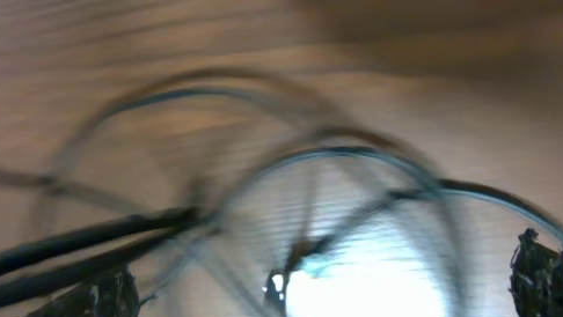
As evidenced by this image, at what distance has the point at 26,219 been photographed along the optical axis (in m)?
0.26

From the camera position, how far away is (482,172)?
167 mm

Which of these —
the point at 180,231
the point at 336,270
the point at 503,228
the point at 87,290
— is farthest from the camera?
the point at 180,231

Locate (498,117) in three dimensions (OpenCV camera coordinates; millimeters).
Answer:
(99, -19, 162)

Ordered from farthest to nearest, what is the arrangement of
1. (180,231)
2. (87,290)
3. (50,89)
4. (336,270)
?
(50,89), (180,231), (336,270), (87,290)

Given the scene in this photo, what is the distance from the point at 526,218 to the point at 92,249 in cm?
24.5

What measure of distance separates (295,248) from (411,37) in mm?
121

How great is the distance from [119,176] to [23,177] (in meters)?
0.07

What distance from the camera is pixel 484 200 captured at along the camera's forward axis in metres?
0.17

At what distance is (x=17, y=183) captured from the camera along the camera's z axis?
25.9cm

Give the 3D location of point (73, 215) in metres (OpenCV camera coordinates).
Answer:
(-0.129, 0.036, 0.247)

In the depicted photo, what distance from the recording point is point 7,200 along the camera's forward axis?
10.38 inches

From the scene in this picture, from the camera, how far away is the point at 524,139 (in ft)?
0.52

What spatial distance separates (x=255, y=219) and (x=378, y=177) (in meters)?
0.07

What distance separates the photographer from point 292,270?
0.20 m

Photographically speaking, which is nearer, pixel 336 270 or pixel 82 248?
pixel 336 270

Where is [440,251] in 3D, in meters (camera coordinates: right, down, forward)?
(0.077, 0.045, 0.176)

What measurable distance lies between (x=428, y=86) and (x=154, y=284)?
0.626 feet

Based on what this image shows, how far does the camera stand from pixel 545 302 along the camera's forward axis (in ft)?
0.23

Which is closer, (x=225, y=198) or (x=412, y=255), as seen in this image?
(x=412, y=255)

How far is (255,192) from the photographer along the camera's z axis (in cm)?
20.5

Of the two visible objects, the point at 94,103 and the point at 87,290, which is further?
the point at 94,103

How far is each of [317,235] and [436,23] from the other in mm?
119
